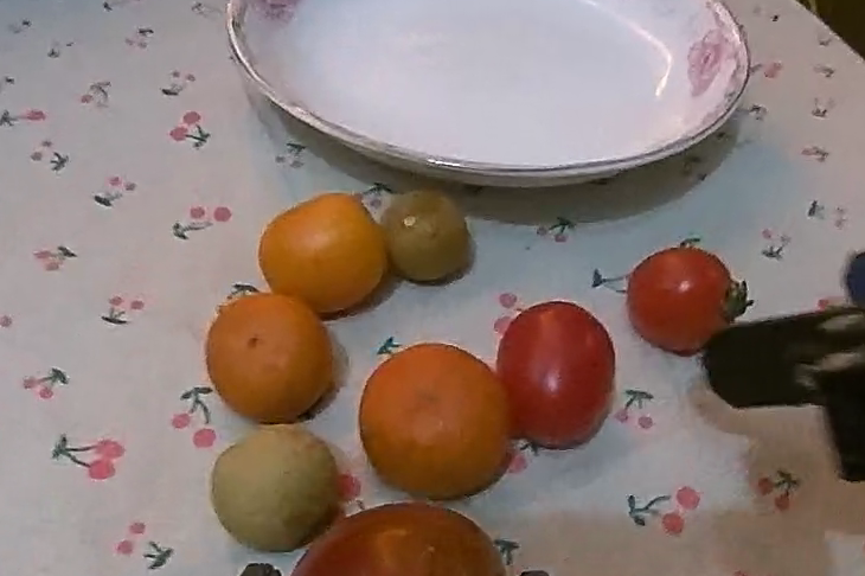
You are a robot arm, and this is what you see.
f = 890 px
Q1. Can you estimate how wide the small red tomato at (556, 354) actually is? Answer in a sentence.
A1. For the small red tomato at (556, 354), the width is 2.9 centimeters.

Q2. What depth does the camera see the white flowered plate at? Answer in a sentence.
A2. The scene depth at the white flowered plate is 32.1 centimeters.

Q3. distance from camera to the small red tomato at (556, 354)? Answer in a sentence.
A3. The small red tomato at (556, 354) has a depth from the camera of 20.9 centimeters.

